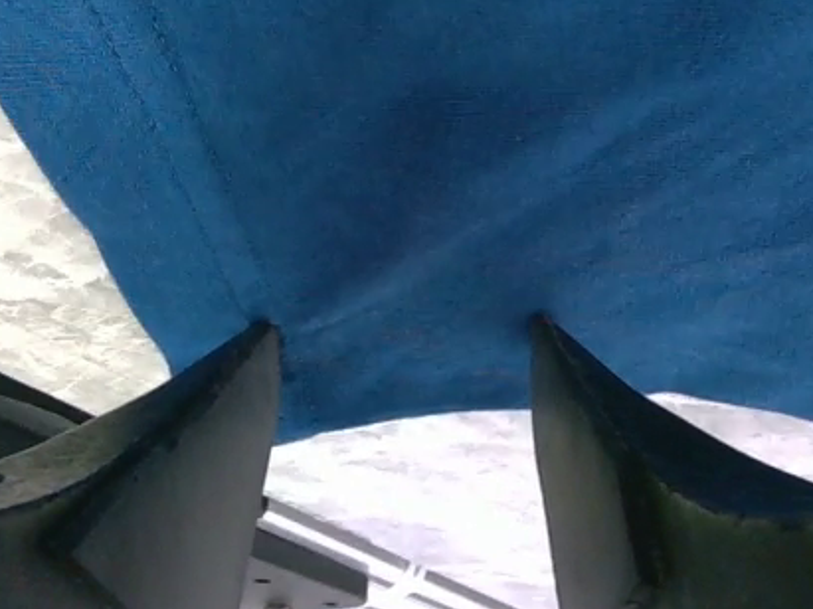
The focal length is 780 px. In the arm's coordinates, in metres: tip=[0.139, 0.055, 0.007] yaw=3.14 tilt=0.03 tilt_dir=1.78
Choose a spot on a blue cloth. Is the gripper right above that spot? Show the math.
Blue cloth: at (384, 62)
Going straight down, the gripper lands at: (401, 332)
Error right in the image ≈ 0.000 m
Error up in the image ≈ 0.063 m
Image right, in the arm's axes = (cos(yaw), sin(yaw)) = (cos(3.14), sin(3.14)) = (-1.000, 0.002)
Image up, in the arm's axes = (-sin(yaw), cos(yaw)) = (-0.002, -1.000)
Move = error right × image right + error up × image up = 0.000 × (-1.000, 0.002) + 0.063 × (-0.002, -1.000) = (0.000, -0.063) m
New position = tip + move = (0.139, 0.055) + (0.000, -0.063) = (0.139, -0.008) m
Distance to move = √(0.000² + (-0.063)²) = 0.063 m
Lined up (within 0.02 m)? 0.063 ≥ 0.02, so no
